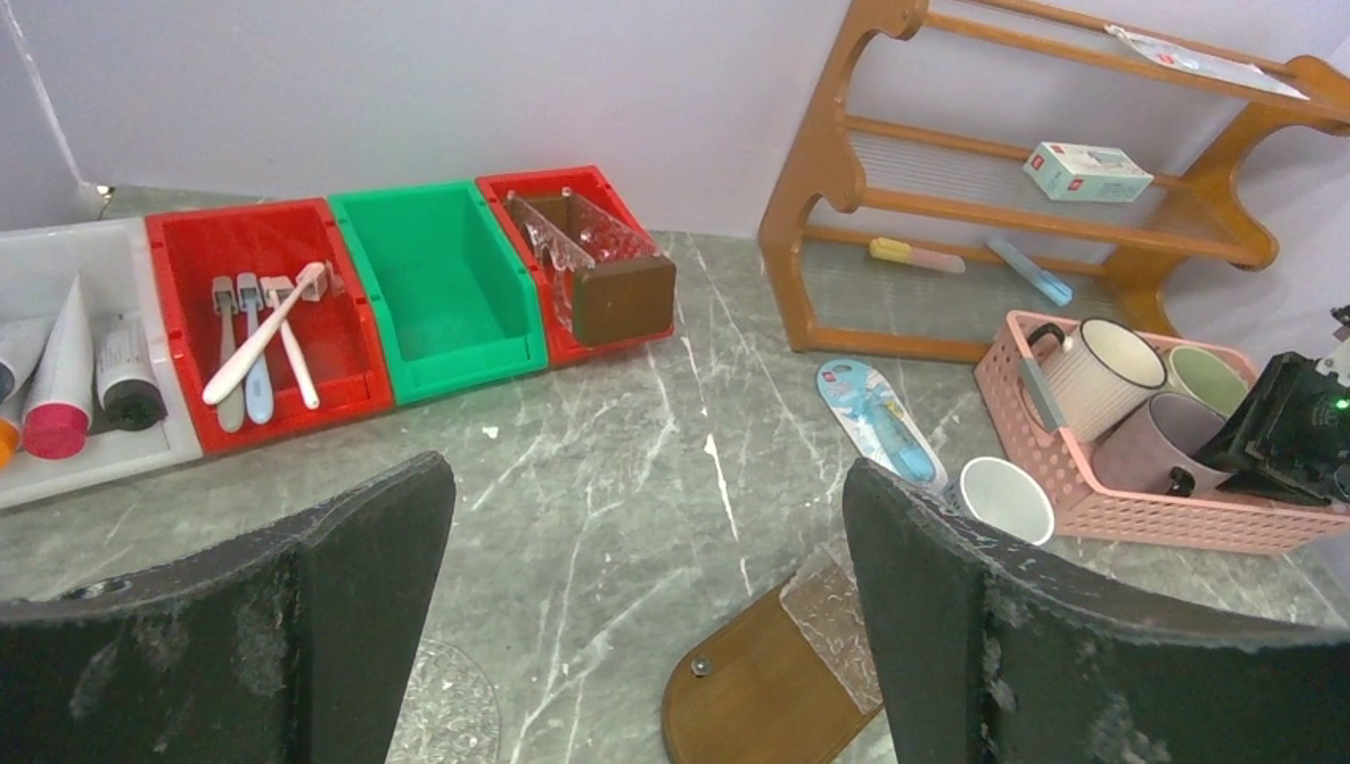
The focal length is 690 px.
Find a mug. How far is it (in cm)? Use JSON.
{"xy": [1104, 370], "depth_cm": 61.3}
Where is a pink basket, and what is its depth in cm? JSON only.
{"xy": [1217, 521], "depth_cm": 57.4}
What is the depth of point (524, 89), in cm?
61.4
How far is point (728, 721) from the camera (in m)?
0.41
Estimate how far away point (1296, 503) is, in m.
0.56
